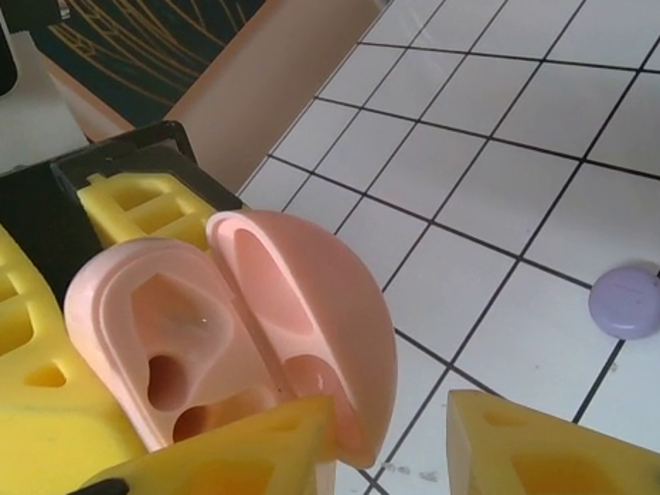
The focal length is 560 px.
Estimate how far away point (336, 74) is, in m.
0.759
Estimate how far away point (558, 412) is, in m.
0.361
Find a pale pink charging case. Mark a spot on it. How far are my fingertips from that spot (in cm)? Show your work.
Where the fingertips would meet: at (393, 421), depth ≈ 9.3 cm
Pale pink charging case: at (200, 340), depth ≈ 8.9 cm
Ahead = object depth − fingertip depth = 8.9 − 9.3 = -0.4 cm
Right of the fingertips ≈ -3.1 cm
Down from the fingertips ≈ -1.4 cm
Distance = √(ahead² + right² + down²) = √((-0.4)² + (-3.1)² + (-1.4)²) = 3.4 cm
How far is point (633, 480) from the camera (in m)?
0.062
